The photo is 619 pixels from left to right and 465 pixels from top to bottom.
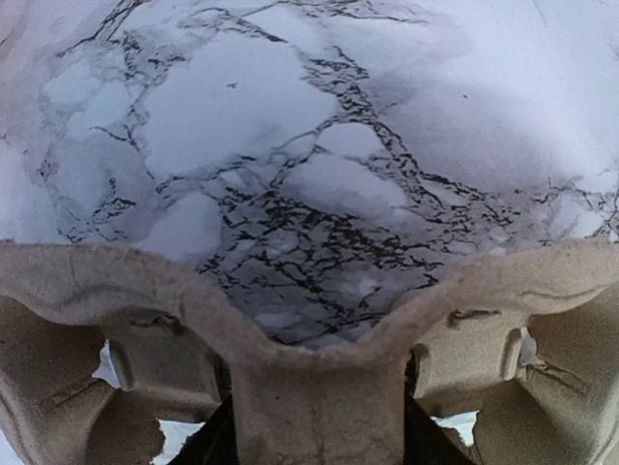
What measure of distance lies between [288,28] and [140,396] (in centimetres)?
12.7

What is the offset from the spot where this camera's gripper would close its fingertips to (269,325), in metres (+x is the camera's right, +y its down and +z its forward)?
(-0.015, -0.026, 0.006)

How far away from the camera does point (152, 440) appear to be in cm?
9.0

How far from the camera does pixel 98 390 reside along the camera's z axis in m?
0.08

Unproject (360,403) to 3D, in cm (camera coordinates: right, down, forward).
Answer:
(0.9, 3.2, 5.7)

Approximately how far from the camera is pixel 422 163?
0.09 metres

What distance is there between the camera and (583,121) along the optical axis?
0.09m

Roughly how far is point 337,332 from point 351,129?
0.06 meters

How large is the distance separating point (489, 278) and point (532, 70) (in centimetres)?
7.9

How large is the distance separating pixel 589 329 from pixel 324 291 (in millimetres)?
85

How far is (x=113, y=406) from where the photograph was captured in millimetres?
85

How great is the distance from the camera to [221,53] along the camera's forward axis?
8.3cm

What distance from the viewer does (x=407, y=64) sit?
84 millimetres

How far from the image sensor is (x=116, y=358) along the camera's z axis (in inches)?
3.42

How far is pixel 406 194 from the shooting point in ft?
0.30

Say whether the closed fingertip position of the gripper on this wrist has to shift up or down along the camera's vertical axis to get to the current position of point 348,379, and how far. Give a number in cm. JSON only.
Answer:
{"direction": "up", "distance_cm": 2.7}

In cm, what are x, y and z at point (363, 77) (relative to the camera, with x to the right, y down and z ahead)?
(1.4, -4.6, 8.5)

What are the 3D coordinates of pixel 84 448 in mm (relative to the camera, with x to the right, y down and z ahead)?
(-71, 64, 69)

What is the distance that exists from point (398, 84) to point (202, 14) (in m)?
0.06

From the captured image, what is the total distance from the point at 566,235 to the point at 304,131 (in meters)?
0.10

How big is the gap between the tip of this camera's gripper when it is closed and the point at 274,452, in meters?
0.04

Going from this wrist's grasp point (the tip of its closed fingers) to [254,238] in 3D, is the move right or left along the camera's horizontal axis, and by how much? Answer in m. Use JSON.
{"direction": "left", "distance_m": 0.019}
